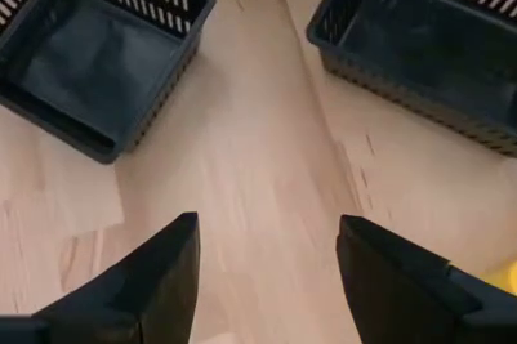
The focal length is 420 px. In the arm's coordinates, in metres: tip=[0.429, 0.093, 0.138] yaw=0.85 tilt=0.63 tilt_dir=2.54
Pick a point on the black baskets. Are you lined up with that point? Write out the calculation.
Black baskets: at (57, 32)
Spot straight below the gripper: (272, 250)
Gap right in the image: about -0.146 m
Gap up in the image: about 0.148 m
Image right, in the arm's axes = (cos(yaw), sin(yaw)) = (cos(0.85), sin(0.85)) = (0.660, 0.751)
Image up, in the arm's axes = (-sin(yaw), cos(yaw)) = (-0.751, 0.660)
Move = gap right * image right + gap up * image up = -0.146 * (0.660, 0.751) + 0.148 * (-0.751, 0.660) = (-0.208, -0.012) m
Target = tip + move = (0.429, 0.093) + (-0.208, -0.012) = (0.221, 0.081) m
Length of the move = sqrt((-0.208)^2 + (-0.012)^2) = 0.208 m
Lined up (within 0.02 m)? 0.208 >= 0.02, so no
